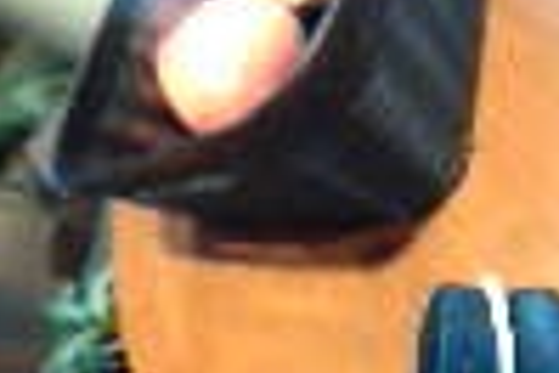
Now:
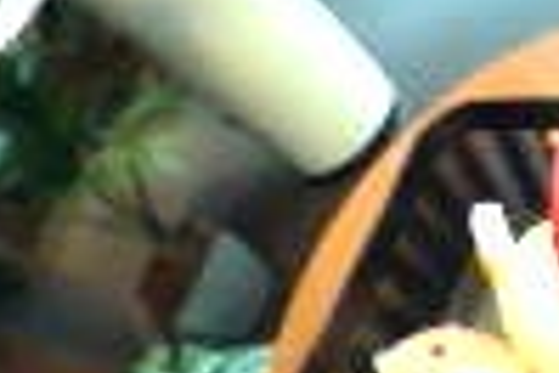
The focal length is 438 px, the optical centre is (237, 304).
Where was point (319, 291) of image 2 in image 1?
hidden
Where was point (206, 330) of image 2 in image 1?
hidden
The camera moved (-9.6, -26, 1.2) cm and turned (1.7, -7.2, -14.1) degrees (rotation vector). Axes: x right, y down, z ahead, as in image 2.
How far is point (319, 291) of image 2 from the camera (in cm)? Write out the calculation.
In image 1: hidden, so can't triangulate
Depth ≈ 58.4 cm
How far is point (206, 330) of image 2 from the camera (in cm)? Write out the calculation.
In image 1: hidden, so can't triangulate
Depth ≈ 185.5 cm
